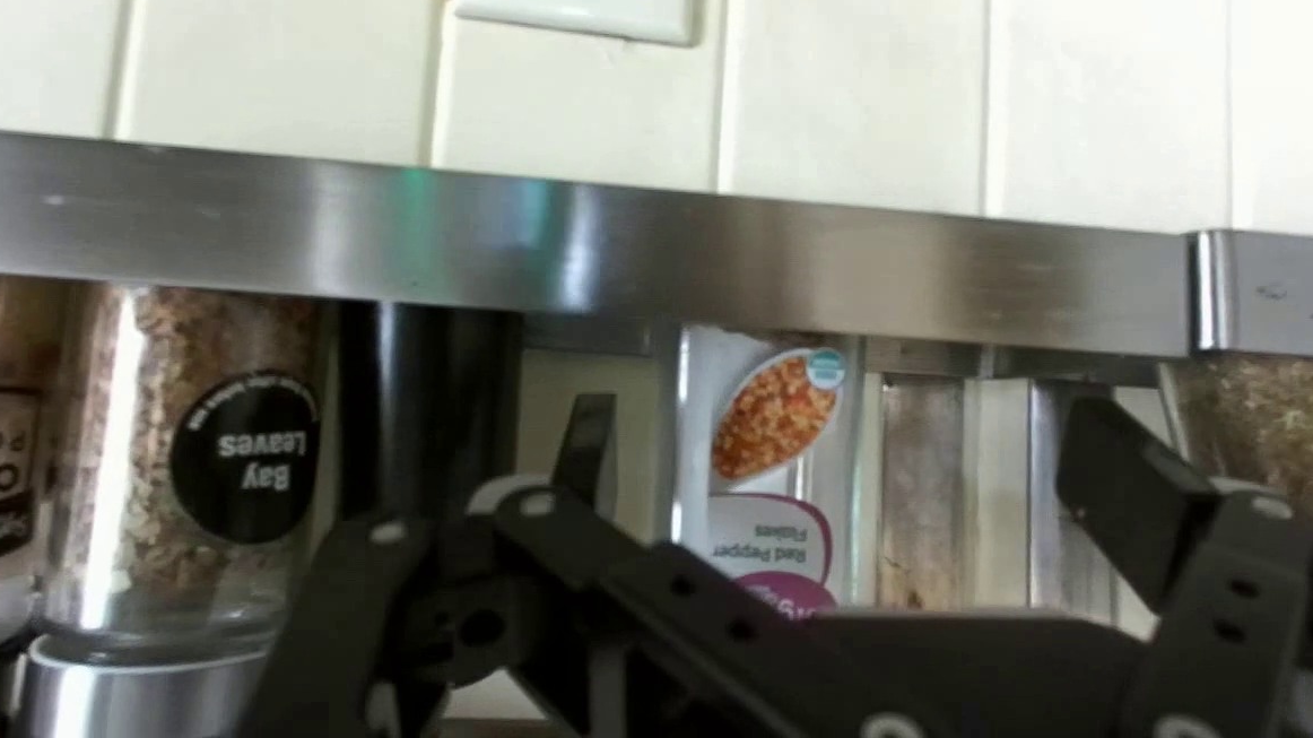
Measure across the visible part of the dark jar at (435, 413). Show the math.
Physical size ≈ 3.5 cm
Opposite edges: (341, 411), (516, 415)
Size in the image = √((516 - 341)² + (415 - 411)²) = 175 px
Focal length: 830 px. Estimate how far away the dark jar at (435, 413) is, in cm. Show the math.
Depth = focal length × physical size / size in the image = 830 × 3.5 / 175 = 16.6 cm
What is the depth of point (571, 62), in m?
0.24
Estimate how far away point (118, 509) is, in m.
0.14
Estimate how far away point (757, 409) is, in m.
0.17
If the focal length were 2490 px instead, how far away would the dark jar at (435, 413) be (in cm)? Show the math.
Depth = focal length × physical size / size in the image = 2490 × 3.5 / 175 = 49.8 cm
